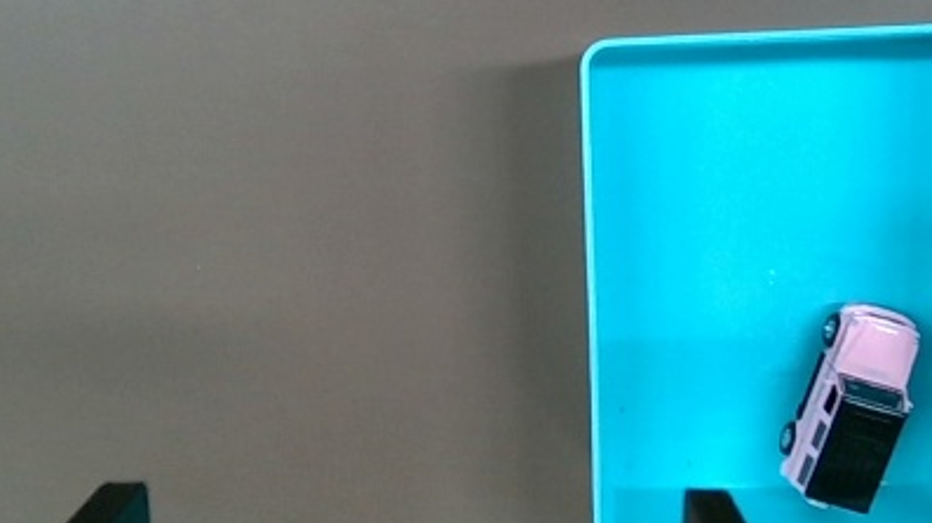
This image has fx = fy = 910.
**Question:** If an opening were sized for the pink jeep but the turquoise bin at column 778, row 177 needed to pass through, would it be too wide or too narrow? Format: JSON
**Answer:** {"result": "too narrow"}

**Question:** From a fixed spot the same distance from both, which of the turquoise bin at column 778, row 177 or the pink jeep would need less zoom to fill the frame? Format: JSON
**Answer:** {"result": "the turquoise bin"}

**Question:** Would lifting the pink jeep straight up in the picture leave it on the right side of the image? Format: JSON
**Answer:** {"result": "yes"}

